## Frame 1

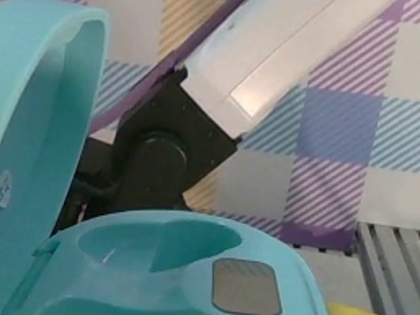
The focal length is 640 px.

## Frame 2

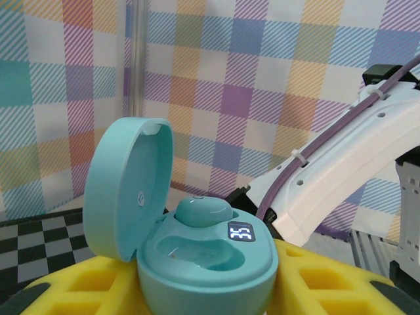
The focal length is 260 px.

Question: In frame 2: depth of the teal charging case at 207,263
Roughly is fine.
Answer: 7 centimetres.

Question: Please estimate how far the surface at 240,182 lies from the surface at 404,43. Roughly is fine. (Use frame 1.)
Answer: 25 centimetres.

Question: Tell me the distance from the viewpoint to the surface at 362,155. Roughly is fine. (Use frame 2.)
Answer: 22 centimetres.

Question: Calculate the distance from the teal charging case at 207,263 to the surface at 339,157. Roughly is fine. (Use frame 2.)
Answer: 19 centimetres.

